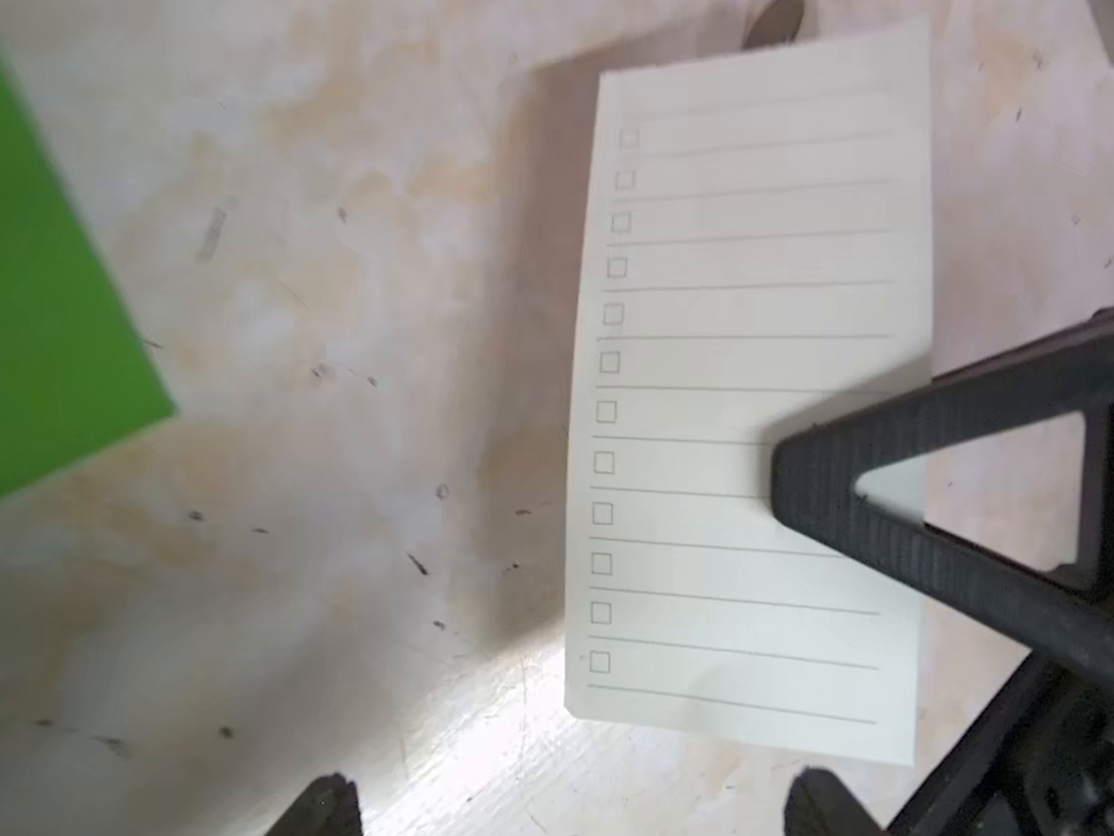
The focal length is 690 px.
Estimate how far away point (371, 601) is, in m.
0.159
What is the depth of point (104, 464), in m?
0.140
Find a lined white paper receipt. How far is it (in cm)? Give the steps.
Location: (758, 237)
Opposite edges: (573, 378), (903, 390)
Span in the image = √((903 - 573)² + (390 - 378)²) = 330 px
Physical span ≈ 6.4 cm
Distance = focal length × physical span / span in the image = 690 × 6.4 / 330 = 13.4 cm
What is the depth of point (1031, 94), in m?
0.302
